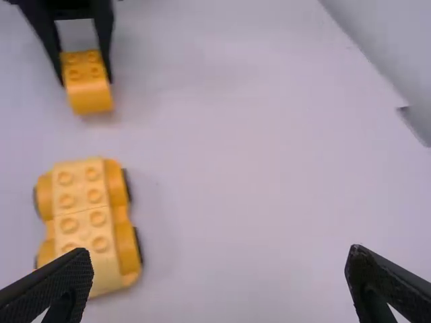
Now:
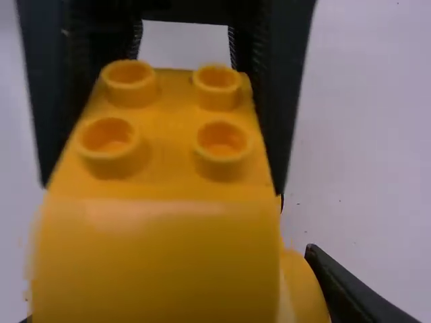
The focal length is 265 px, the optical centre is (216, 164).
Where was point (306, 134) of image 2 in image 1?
[169, 136]
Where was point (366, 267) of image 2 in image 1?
[190, 216]
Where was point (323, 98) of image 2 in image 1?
[184, 104]
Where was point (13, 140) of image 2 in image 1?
out of view
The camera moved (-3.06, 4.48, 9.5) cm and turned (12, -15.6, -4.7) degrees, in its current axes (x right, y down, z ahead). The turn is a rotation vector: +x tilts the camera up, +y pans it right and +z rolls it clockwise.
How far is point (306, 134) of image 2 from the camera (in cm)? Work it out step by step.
Match in image 1: (169, 136)
Lens distortion: small
With the camera's turn undone = (169, 136) rotated by (-12, 15.6, 4.7) degrees = (242, 191)
Shift in x = 242 − 306 = -64 px
Pixels from centre = 242 − 216 = 26 px
Depth = (focal length × move right − pixels from centre × move ahead) / shift = (265 × (-3.06) − 26 × 9.5) / (-64) = (-810.9 − 247) / (-64) = -1057.9 / (-64) = 16.5 cm
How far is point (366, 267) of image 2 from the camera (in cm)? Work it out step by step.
Match in image 1: (190, 216)
Lens distortion: small
With the camera's turn undone = (190, 216) rotated by (-12, 15.6, 4.7) degrees = (257, 279)
Shift in x = 257 − 366 = -109 px
Pixels from centre = 257 − 216 = 41 px
Depth = (focal length × move right − pixels from centre × move ahead) / shift = (265 × (-3.06) − 41 × 9.5) / (-109) = (-810.9 − 389.5) / (-109) = -1200.4 / (-109) = 11.0 cm
